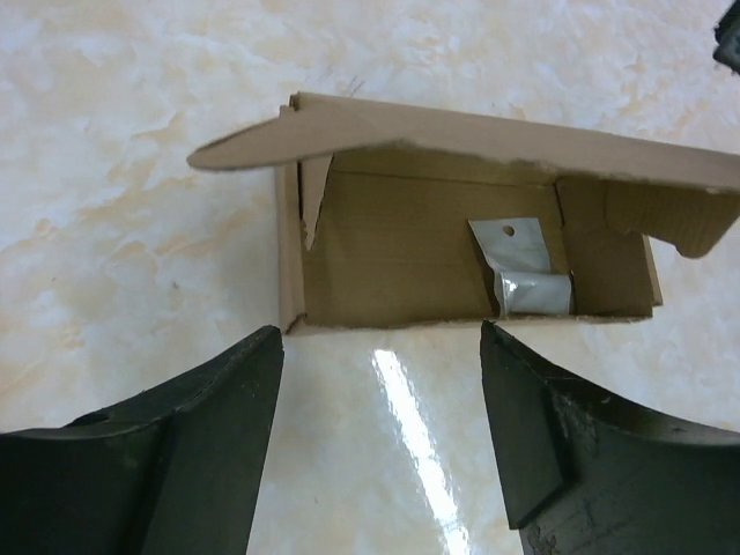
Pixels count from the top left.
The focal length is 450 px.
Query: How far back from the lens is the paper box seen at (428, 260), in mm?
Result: Roughly 248 millimetres.
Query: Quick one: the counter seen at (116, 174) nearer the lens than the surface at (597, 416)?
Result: Nope
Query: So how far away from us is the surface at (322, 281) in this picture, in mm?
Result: Roughly 226 millimetres from the viewpoint.
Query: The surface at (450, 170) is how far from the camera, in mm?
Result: 262 millimetres.
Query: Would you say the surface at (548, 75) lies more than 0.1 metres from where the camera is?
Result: Yep
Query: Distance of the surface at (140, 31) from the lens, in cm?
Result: Maybe 23.1 centimetres.
